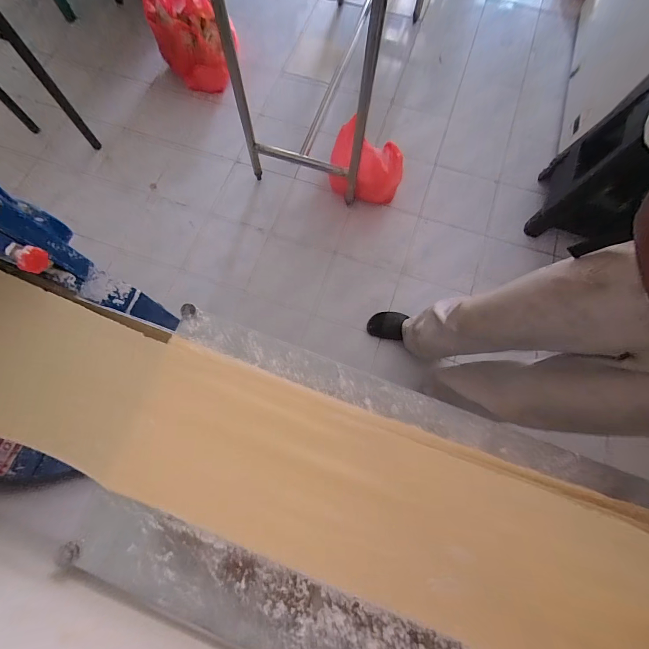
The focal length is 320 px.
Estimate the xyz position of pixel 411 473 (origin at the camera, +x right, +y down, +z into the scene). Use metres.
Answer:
(0.118, 0.205, 0.447)

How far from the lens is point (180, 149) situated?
148.2cm

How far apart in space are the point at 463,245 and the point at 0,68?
2067 mm

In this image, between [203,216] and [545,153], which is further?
[545,153]

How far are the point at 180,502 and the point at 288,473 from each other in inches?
6.21

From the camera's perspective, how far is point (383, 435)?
46.2 cm

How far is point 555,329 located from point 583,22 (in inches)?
87.98

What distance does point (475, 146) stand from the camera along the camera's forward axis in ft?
5.482

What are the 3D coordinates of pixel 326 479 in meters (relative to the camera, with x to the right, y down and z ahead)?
(0.001, 0.221, 0.456)

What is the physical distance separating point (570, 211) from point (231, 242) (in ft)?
4.683

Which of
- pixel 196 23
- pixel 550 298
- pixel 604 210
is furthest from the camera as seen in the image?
pixel 196 23

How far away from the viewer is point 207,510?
443 millimetres

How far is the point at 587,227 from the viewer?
1387 millimetres

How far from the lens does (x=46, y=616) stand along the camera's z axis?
1.180 feet

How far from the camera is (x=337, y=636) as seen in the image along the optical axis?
401 millimetres

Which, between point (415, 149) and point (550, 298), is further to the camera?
point (415, 149)

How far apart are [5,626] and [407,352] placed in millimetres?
1162

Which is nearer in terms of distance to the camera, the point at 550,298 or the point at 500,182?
the point at 550,298

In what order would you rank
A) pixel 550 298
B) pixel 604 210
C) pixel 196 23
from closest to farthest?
1. pixel 550 298
2. pixel 604 210
3. pixel 196 23

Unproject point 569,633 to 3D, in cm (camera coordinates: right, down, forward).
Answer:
(27.5, 34.9, 37.0)

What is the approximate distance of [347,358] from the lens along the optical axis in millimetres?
1273

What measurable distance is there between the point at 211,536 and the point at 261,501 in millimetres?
78

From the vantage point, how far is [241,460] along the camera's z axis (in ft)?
1.527
